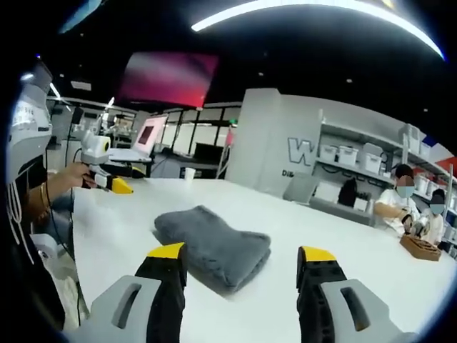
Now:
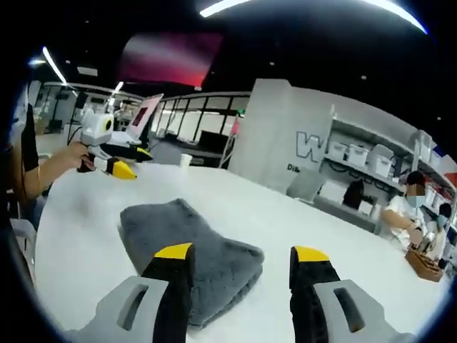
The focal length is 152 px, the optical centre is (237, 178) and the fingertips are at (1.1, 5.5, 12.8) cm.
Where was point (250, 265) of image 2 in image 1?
[261, 247]
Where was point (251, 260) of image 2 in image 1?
[261, 242]
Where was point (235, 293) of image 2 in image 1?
[252, 267]
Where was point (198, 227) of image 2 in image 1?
[217, 225]
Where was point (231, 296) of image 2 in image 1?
[250, 269]
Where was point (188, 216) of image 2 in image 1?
[209, 217]
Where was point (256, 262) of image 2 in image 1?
[265, 244]
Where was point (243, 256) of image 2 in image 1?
[255, 241]
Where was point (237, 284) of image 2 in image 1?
[253, 261]
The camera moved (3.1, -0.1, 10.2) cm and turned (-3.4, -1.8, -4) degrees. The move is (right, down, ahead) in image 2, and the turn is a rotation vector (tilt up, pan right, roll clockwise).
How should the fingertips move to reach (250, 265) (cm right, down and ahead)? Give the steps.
In image 1: (261, 247)
Lens distortion: too large to triangulate
Depth ≈ 20.3 cm
Right of the camera ≈ 1.9 cm
Down from the camera ≈ 13.2 cm
Offset = (right, down, depth) - fingertips = (1.9, 13.2, 20.3) - (1.1, 5.5, 12.8) = (0.8, 7.7, 7.5) cm
Between the fingers? no
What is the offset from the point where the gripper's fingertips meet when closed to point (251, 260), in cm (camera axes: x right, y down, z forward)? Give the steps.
In image 1: (261, 242)
Lens distortion: too large to triangulate
Depth ≈ 21.3 cm
Right of the camera ≈ 2.2 cm
Down from the camera ≈ 12.8 cm
Offset = (right, down, depth) - fingertips = (2.2, 12.8, 21.3) - (1.1, 5.5, 12.8) = (1.1, 7.3, 8.5) cm
Between the fingers? no
